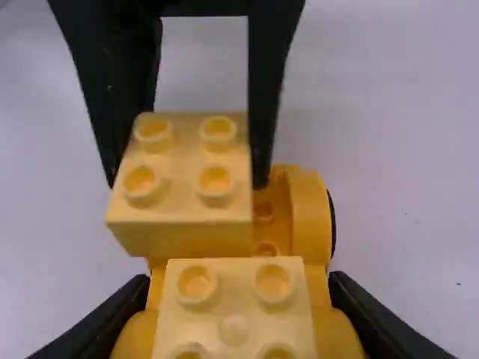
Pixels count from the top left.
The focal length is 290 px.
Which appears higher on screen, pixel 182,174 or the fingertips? pixel 182,174
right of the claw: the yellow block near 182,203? no
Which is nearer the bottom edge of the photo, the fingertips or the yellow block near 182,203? the fingertips
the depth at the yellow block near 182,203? 6.5 centimetres
